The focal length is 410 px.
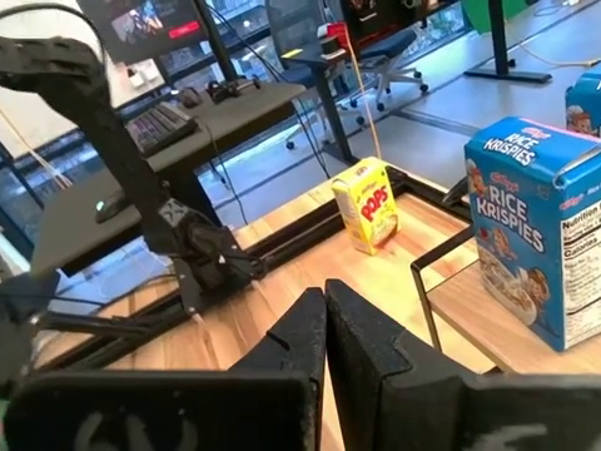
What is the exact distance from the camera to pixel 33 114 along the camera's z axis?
2625mm

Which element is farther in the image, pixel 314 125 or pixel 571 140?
pixel 314 125

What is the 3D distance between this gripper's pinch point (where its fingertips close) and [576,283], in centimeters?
17.7

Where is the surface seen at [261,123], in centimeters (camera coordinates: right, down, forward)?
(-9.7, -25.1, 99.7)

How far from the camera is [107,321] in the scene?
0.62 meters

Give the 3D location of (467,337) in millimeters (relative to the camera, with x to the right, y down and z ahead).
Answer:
(116, 78, 287)

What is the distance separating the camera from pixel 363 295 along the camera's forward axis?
56.4 centimetres

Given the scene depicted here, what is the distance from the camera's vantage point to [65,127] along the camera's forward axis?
9.004 feet

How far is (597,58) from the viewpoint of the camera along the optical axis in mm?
2671

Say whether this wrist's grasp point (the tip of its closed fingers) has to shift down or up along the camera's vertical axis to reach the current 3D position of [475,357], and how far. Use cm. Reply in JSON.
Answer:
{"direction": "down", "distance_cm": 11.9}

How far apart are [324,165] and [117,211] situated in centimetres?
204.5

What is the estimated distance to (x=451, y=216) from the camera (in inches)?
24.94

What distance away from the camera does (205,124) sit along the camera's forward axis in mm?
1061

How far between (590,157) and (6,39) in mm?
508

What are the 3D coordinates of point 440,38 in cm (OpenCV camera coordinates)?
(127.2, -171.0, 373.4)

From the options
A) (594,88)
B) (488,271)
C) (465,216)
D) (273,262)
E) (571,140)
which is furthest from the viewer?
(273,262)

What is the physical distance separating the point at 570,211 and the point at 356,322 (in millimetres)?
166

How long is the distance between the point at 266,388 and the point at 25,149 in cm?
332.0

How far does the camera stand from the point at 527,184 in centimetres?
20.6

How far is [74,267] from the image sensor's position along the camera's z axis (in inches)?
35.71

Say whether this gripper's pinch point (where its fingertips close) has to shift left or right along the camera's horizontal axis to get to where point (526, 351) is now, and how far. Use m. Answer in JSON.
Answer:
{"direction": "right", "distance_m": 0.133}

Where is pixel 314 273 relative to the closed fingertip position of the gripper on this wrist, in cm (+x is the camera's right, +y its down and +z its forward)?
(1.5, 5.6, 52.7)

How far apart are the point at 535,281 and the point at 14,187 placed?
3.62 meters

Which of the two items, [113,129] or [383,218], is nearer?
[113,129]

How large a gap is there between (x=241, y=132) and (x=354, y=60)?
1.52 m

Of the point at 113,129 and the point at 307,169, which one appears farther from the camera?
the point at 307,169

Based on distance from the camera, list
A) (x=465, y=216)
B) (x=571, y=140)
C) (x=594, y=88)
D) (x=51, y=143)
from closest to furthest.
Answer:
(x=571, y=140) → (x=594, y=88) → (x=465, y=216) → (x=51, y=143)
